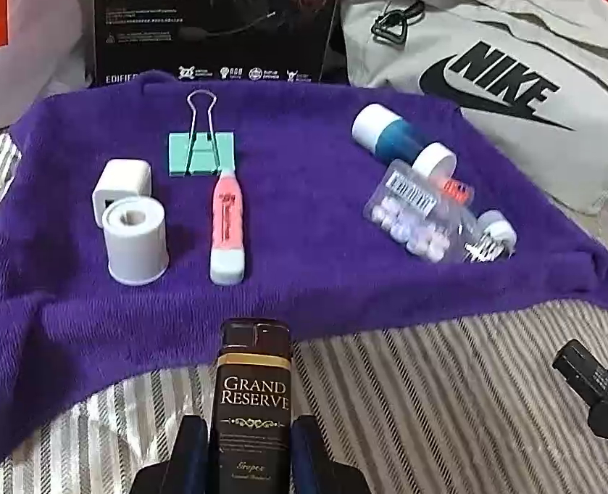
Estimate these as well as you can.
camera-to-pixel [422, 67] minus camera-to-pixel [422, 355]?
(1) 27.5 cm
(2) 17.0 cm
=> (2) 17.0 cm
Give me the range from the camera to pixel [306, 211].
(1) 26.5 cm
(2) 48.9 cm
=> (1) 26.5 cm
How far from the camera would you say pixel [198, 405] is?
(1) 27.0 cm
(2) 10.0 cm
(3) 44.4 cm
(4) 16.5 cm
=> (4) 16.5 cm
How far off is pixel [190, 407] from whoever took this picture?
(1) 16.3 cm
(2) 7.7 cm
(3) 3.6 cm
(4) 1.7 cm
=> (1) 16.3 cm
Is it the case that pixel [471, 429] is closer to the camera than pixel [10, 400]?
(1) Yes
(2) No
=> (2) No
